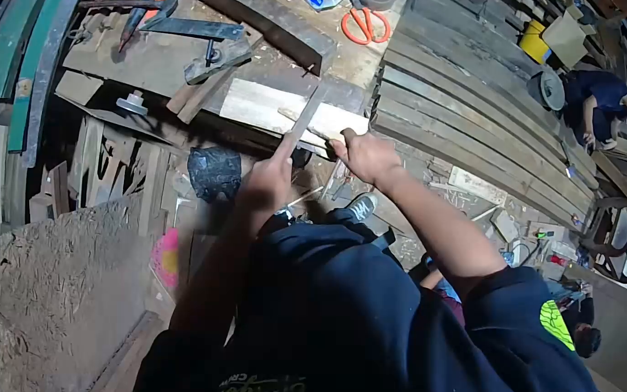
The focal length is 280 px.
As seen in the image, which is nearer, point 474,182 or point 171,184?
point 171,184

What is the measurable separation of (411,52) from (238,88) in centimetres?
122.3

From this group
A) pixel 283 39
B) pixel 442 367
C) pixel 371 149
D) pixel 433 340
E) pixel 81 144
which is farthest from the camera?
pixel 81 144

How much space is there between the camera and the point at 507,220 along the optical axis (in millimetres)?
1479

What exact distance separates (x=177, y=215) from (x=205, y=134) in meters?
0.41

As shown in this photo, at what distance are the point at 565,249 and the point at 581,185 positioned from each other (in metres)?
0.54

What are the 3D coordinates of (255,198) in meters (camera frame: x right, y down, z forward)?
(-0.089, 0.003, 0.428)

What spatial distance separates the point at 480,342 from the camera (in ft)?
0.68

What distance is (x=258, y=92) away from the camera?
20.63 inches

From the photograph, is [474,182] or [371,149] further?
[474,182]

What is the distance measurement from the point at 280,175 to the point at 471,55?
1.63 meters

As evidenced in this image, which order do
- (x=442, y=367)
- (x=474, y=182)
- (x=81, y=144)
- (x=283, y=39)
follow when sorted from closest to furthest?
1. (x=442, y=367)
2. (x=283, y=39)
3. (x=81, y=144)
4. (x=474, y=182)

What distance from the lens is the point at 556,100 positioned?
49.30 inches

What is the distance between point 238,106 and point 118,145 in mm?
851

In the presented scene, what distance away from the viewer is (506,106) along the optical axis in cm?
139.9

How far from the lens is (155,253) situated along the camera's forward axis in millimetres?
1245

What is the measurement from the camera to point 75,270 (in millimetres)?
617

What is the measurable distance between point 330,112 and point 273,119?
0.11 metres

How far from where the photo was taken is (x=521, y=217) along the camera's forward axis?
59.28 inches

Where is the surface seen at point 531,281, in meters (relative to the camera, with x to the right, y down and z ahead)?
(0.231, 0.085, 0.219)

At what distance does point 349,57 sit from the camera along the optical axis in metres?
0.55

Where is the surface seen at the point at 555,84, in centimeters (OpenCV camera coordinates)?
(161.6, -79.8, 124.6)

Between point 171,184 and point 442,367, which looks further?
point 171,184
